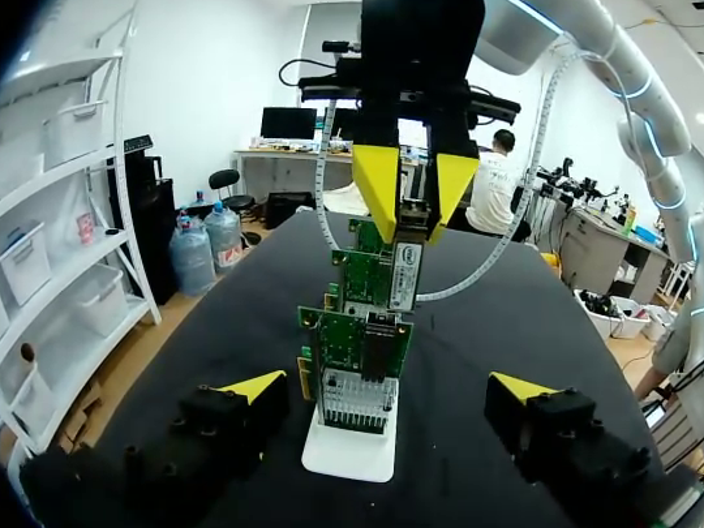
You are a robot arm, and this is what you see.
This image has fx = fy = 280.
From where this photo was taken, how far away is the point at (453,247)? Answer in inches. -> 24.1
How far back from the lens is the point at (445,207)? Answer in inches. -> 4.1
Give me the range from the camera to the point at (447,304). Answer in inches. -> 16.2
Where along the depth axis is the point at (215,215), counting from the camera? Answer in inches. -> 64.7
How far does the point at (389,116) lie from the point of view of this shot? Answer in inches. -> 5.0
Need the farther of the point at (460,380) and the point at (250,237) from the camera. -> point at (250,237)
